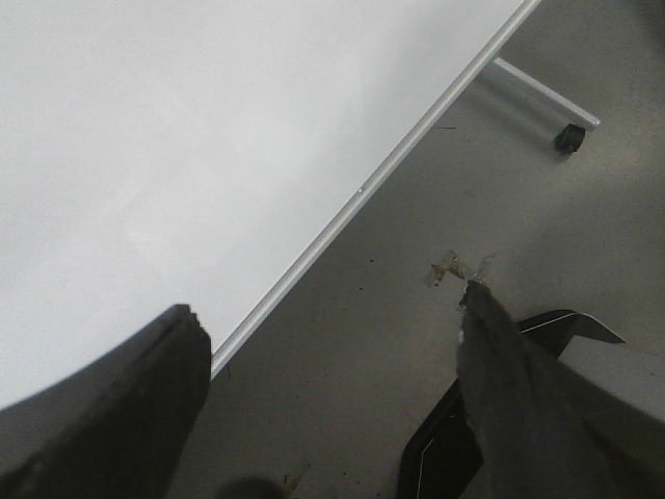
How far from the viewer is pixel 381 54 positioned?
0.421 metres

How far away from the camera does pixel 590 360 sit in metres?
0.783

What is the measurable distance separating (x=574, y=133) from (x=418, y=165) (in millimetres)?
356

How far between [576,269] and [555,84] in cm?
45.8

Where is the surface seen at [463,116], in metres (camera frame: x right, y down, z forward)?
(0.313, -0.262, 1.226)

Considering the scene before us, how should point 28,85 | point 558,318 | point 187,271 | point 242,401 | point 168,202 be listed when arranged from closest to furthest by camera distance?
point 28,85, point 168,202, point 187,271, point 558,318, point 242,401

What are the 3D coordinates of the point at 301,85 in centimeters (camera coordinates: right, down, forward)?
(-2.4, -10.5, 38.2)

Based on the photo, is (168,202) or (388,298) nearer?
(168,202)

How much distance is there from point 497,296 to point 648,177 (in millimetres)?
453

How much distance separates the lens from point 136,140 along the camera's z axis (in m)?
0.318

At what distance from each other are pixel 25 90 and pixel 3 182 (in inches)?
2.03

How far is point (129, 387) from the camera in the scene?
0.079m

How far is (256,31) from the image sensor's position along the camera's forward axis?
0.342m

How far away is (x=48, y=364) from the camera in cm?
33.4

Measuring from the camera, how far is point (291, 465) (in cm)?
100.9

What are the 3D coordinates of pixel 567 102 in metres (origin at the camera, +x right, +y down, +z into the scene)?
(0.515, -0.272, 1.129)

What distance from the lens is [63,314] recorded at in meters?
0.329

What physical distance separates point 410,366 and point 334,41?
31.93 inches

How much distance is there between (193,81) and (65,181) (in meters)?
0.098

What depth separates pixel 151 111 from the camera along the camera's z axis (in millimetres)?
318

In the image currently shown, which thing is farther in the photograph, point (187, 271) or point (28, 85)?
point (187, 271)

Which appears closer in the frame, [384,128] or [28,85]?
[28,85]

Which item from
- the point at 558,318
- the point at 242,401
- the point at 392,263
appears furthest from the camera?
the point at 392,263
